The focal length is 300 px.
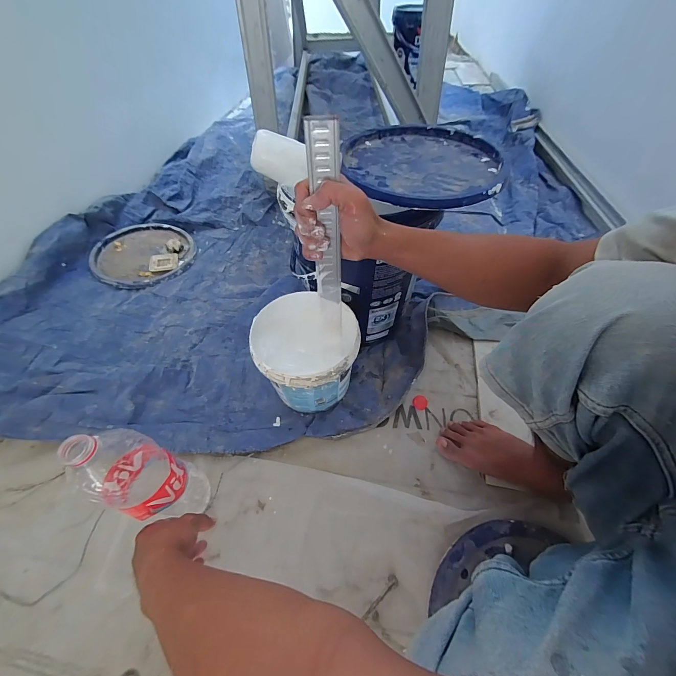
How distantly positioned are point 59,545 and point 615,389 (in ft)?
2.654

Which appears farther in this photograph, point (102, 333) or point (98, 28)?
point (98, 28)

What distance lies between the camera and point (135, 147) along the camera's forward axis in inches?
70.74

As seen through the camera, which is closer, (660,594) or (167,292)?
(660,594)

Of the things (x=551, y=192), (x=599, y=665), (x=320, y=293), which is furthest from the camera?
(x=551, y=192)

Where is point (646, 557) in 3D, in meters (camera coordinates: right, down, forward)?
(0.251, 0.178, 0.240)

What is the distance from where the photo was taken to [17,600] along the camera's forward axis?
470 millimetres

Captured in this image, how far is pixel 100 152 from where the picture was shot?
1726 mm

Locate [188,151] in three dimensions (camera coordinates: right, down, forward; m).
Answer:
(-0.622, -0.775, 1.230)

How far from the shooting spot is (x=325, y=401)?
1.995 ft

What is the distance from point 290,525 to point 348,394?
0.904 feet

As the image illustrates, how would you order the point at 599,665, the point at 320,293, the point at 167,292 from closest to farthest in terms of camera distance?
the point at 599,665 → the point at 320,293 → the point at 167,292

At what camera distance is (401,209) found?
0.452m

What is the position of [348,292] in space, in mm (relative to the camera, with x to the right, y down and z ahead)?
(22, -91, 593)

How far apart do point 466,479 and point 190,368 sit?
64.6 cm

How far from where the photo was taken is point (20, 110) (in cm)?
139.0

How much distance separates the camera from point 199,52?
1502mm

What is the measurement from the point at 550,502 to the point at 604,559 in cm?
33.9

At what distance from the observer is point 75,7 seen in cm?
123.4

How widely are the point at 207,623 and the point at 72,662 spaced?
1.515 feet

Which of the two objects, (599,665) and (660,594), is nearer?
(599,665)

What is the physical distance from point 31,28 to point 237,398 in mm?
1831

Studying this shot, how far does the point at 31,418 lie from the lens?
0.575 meters
